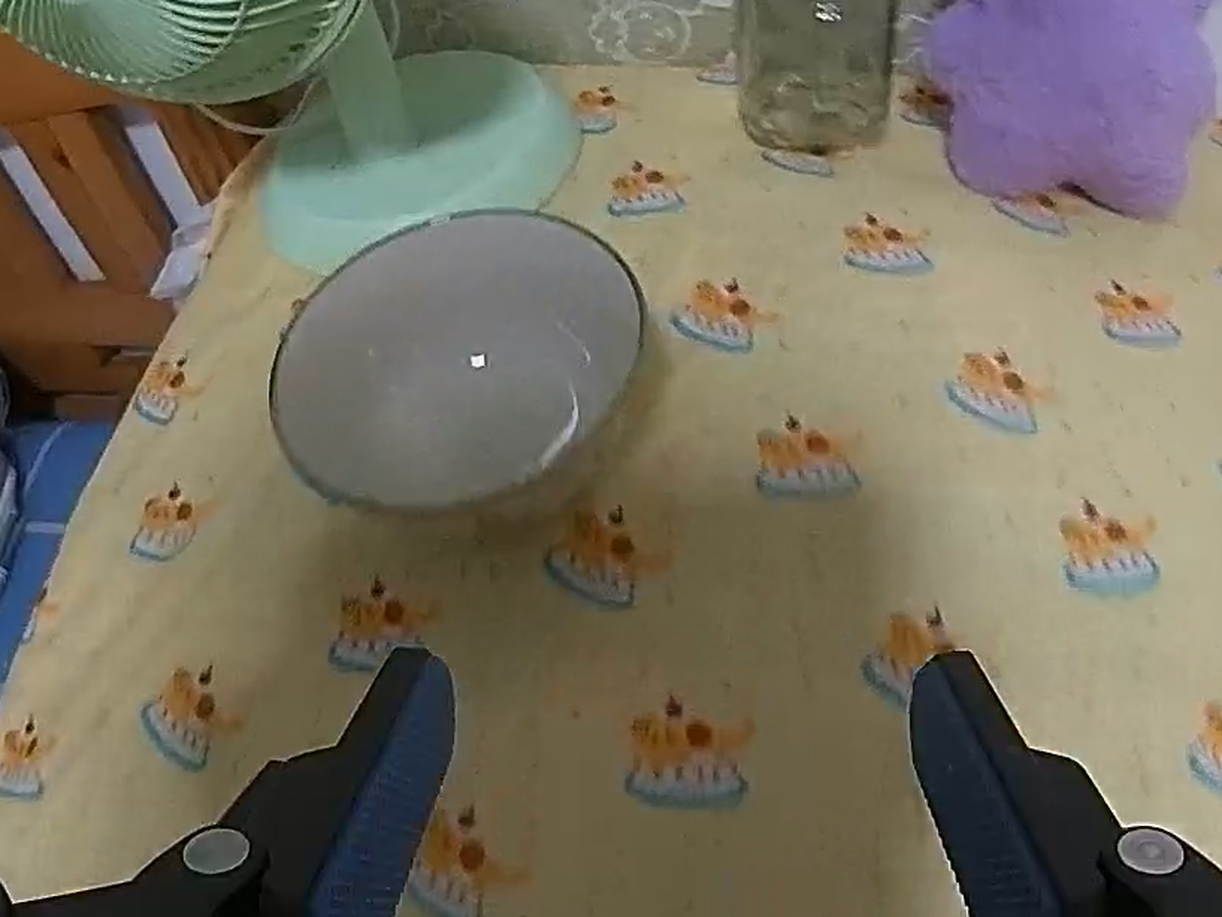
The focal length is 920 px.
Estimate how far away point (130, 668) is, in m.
0.298
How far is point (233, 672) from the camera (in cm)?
29.6
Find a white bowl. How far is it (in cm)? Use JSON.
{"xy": [465, 351], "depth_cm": 33.2}
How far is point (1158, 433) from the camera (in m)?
0.326
